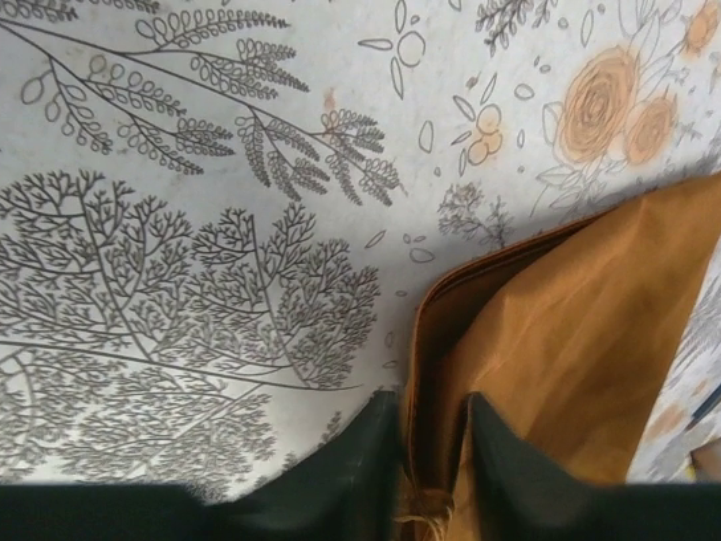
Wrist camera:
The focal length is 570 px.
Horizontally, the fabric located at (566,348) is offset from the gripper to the right.
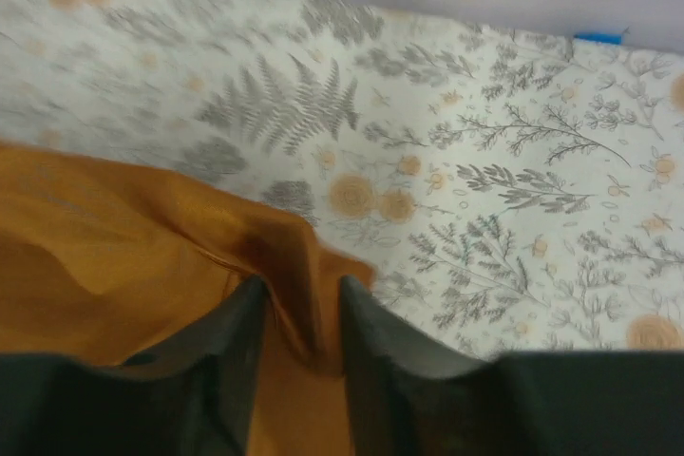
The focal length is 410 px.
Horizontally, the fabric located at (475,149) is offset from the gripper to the right.
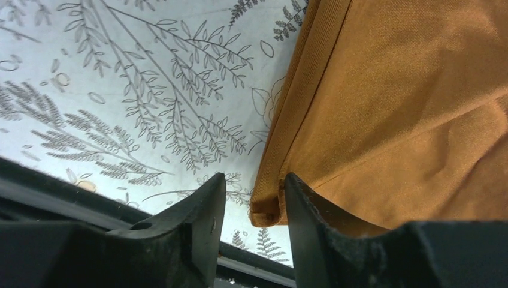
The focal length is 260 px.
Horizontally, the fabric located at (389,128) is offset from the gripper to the right.
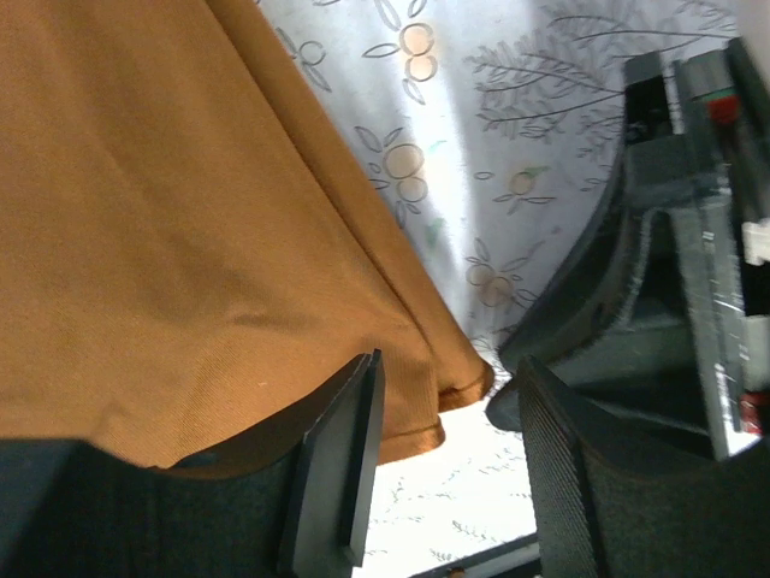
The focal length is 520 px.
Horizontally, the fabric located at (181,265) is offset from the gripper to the left.
